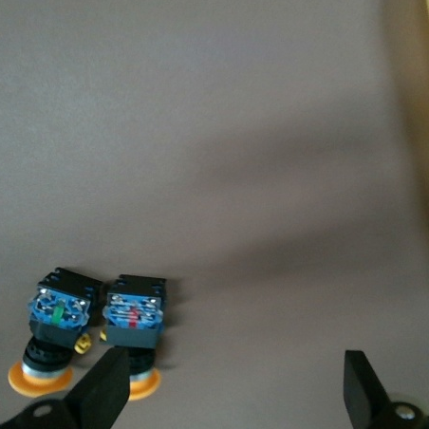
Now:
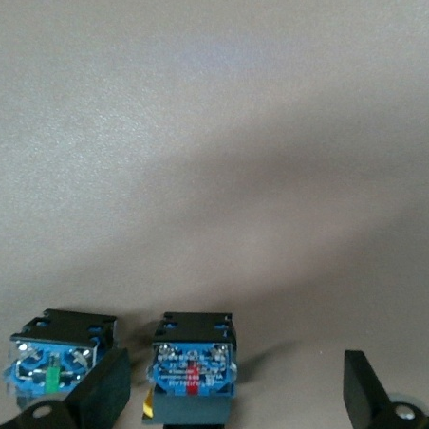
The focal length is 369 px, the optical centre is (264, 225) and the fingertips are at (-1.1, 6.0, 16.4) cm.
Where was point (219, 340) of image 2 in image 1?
[152, 295]
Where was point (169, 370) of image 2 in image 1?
[118, 311]
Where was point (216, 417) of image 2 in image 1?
[147, 343]
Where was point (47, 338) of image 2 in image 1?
[59, 288]
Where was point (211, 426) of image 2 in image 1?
[143, 349]
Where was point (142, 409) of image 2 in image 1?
[100, 335]
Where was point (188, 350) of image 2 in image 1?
[131, 300]
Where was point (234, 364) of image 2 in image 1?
[161, 311]
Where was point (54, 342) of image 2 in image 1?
[63, 292]
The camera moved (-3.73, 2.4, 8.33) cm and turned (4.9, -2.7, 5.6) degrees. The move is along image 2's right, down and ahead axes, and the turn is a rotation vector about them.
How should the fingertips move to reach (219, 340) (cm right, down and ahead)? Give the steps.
Same point in image 1: (152, 295)
Lens distortion: small
With the camera's turn undone = (152, 295) rotated by (-4.9, 2.7, -5.6) degrees = (177, 337)
Shift in x = 177 - 219 = -42 px
Pixels from centre = 177 - 264 = -87 px
Depth = (focal length · move right - pixels from centre · move ahead) / shift = (369 · (-3.73) - (-87) · 8.33) / (-42) = (-1376.37 - (-724.71)) / (-42) = -651.66 / (-42) = 15.5 cm
Right of the camera = (x - centre x) · depth / focal length = (219 - 264) · 15.5 / 369 = -1.9 cm
Down from the camera = (y - centre y) · depth / focal length = (340 - 225) · 15.5 / 369 = 4.8 cm
From the fingertips = (right, down, depth) - fingertips = (-1.9, 4.8, 15.5) - (-1.1, 6.0, 16.4) = (-0.8, -1.2, -0.9) cm
Is that point where the fingertips would close? maybe
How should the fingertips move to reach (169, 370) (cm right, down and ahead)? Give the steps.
Same point in image 1: (118, 311)
Lens distortion: small, but there's too little parallax to triangulate reliably
Depth by eye ≈ 15.0 cm
Right of the camera = (x - centre x) · depth / focal length = (169 - 264) · 15.0 / 369 = -3.9 cm
Down from the camera = (y - centre y) · depth / focal length = (370 - 225) · 15.0 / 369 = 5.9 cm
From the fingertips = (right, down, depth) - fingertips = (-3.9, 5.9, 15.0) - (-1.1, 6.0, 16.4) = (-2.8, -0.1, -1.4) cm
Is that point where the fingertips would close? maybe
